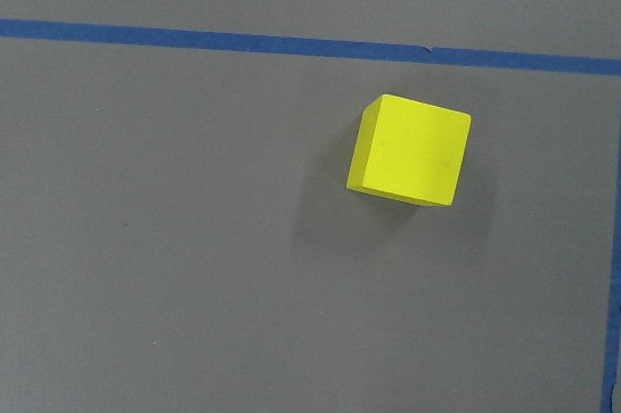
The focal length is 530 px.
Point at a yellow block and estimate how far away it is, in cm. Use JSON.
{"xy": [410, 143], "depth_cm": 27.3}
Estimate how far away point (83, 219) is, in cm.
30.6
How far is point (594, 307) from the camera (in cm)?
34.4
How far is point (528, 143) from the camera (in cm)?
33.2
